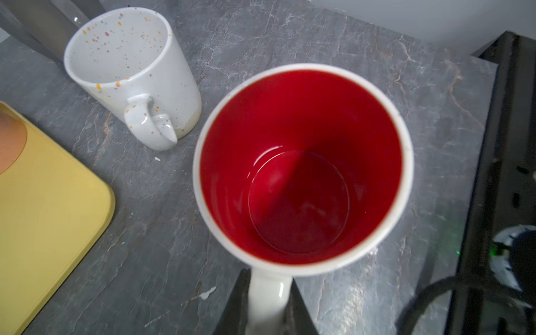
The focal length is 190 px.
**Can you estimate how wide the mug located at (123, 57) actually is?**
Around 82 mm

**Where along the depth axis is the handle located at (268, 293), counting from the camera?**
Around 68 mm

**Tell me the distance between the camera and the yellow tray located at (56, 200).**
Around 208 mm

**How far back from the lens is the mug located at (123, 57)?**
Around 200 mm

